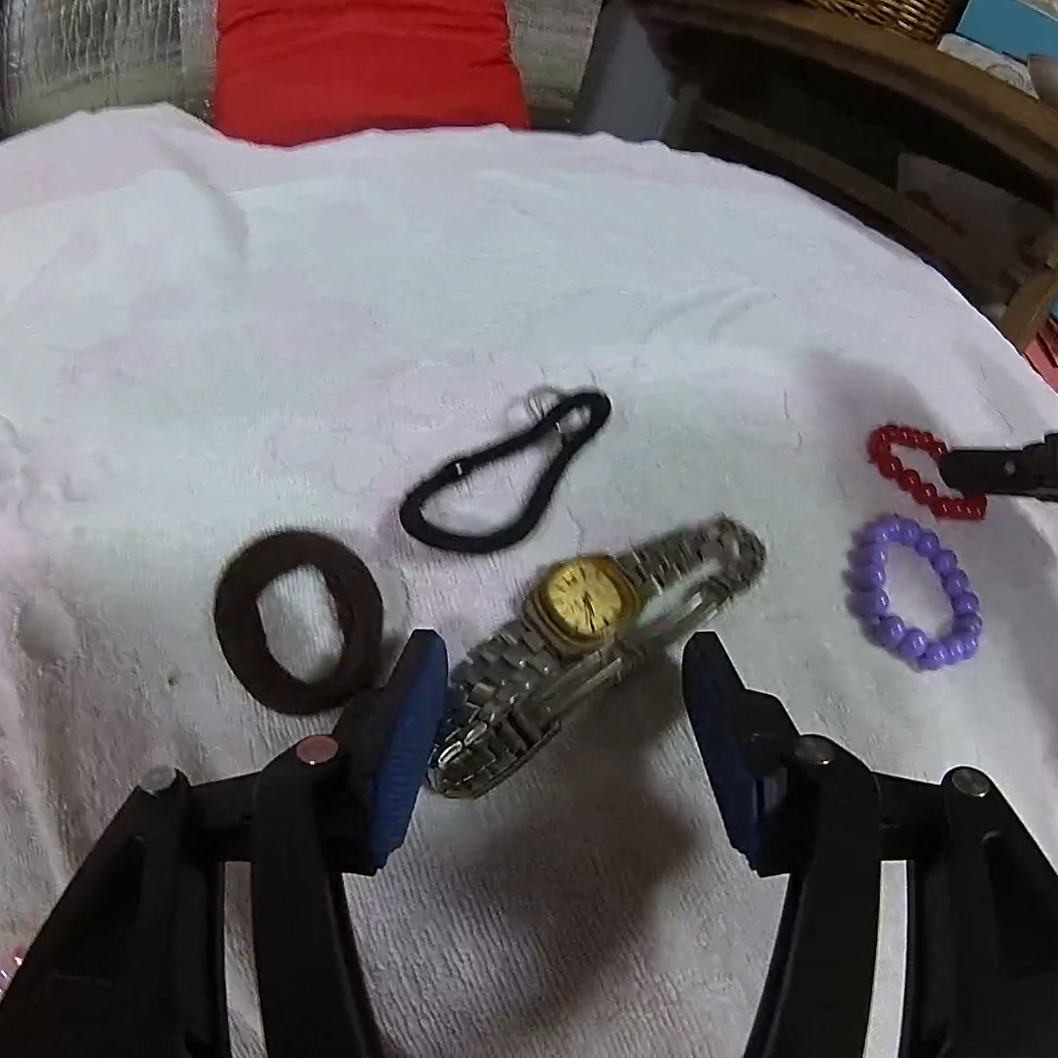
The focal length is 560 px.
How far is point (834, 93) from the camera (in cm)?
69.9
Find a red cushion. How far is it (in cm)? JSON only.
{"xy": [417, 59], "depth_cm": 49.2}
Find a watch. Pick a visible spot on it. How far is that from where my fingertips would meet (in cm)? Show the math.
Where the fingertips would meet: pixel (557, 647), depth ≈ 13.1 cm
Watch: pixel (594, 614), depth ≈ 13.1 cm
Ahead = object depth - fingertip depth = 13.1 - 13.1 = 0.0 cm
Right of the fingertips ≈ 0.9 cm
Down from the fingertips ≈ -0.8 cm
Straight-line distance = sqrt(ahead^2 + right^2 + down^2) = sqrt(0.0^2 + 0.9^2 + (-0.8)^2) = 1.2 cm
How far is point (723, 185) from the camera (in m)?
0.442
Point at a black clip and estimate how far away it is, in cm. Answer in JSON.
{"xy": [588, 402], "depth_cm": 17.2}
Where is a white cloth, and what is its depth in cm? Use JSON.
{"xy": [136, 340], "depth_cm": 17.3}
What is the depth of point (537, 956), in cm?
8.3
